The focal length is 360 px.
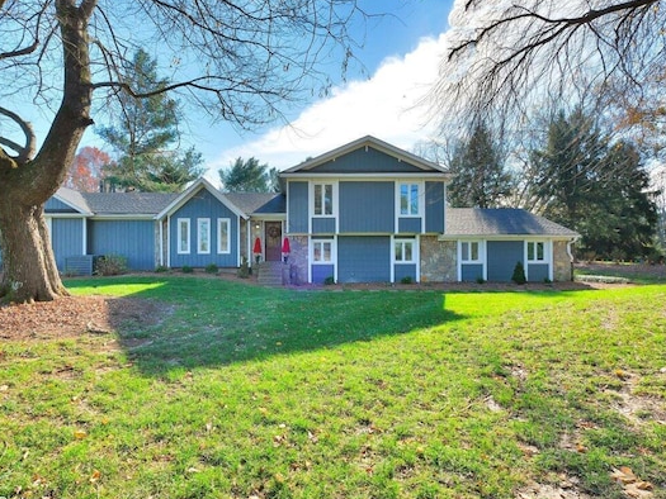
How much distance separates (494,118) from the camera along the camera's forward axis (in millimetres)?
5386

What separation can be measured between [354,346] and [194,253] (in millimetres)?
13719

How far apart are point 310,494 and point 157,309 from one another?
6.91 meters

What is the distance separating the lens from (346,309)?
9459 millimetres

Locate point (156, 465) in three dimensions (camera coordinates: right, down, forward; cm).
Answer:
(-142, 174, 273)

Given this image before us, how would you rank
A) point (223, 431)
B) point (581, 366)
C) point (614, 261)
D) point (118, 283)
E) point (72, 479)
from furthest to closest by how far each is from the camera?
1. point (614, 261)
2. point (118, 283)
3. point (581, 366)
4. point (223, 431)
5. point (72, 479)

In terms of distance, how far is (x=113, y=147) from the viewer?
8780 mm

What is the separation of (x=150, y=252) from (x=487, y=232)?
17.1 metres

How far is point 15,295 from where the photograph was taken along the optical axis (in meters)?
6.65

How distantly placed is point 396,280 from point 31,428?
15610mm

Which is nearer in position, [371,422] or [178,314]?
[371,422]

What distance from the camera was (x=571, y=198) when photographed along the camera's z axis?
32.3m

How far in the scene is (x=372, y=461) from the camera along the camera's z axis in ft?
9.78

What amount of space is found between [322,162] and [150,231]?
31.5 feet

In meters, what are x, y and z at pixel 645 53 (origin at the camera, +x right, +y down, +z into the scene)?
(3.94, -2.49, 4.96)

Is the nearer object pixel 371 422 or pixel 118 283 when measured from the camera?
pixel 371 422

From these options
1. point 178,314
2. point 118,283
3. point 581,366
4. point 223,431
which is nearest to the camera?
point 223,431

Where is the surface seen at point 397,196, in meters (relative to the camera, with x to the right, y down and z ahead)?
(2.92, -2.42, 16.97)

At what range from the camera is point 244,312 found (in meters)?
8.60

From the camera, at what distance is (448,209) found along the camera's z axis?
21.2m

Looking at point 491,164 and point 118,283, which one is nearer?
point 491,164

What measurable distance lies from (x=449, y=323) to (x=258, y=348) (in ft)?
13.4

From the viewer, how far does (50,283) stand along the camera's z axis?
721 cm
